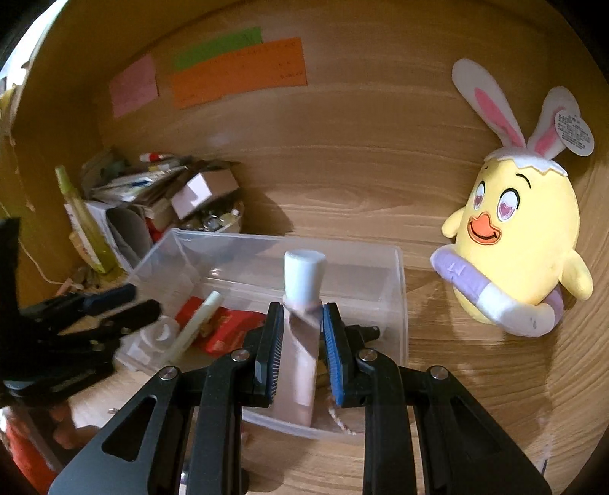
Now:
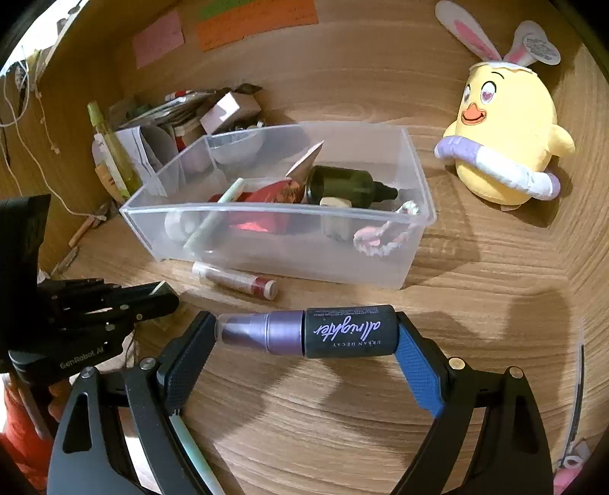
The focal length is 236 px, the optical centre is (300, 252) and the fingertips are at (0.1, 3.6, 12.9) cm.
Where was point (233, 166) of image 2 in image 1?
[207, 258]
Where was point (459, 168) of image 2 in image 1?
[457, 291]
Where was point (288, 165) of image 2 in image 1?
[264, 263]
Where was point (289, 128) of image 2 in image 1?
[262, 239]
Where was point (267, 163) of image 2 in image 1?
[243, 259]
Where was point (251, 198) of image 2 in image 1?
[225, 322]
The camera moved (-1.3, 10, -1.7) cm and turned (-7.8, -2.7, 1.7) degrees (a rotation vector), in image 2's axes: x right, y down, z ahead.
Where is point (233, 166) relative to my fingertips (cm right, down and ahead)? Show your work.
Same point in image 1: (207, 258)
Lens distortion: too large to triangulate
Depth ≈ 30.3 cm
Right of the camera ≈ -9.2 cm
Down from the camera ≈ -12.0 cm
From the fingertips = (right, down, depth) − fingertips = (-9.2, -12.0, 30.3) − (0.1, 3.6, 12.9) = (-9.3, -15.6, 17.4) cm
Would closing now pinch that exact spot? no
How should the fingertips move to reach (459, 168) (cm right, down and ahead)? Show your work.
Same point in image 1: (457, 291)
Lens distortion: too large to triangulate
Depth ≈ 20.9 cm
Right of the camera ≈ 18.1 cm
Down from the camera ≈ -9.5 cm
From the fingertips = (right, down, depth) − fingertips = (18.1, -9.5, 20.9) − (0.1, 3.6, 12.9) = (18.0, -13.1, 8.0) cm
Would closing now pinch that exact spot? no
